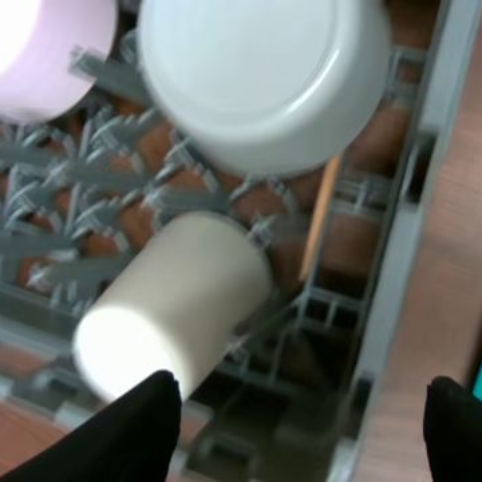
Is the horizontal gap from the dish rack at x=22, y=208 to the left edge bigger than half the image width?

no

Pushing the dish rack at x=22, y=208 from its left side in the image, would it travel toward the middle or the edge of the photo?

the middle

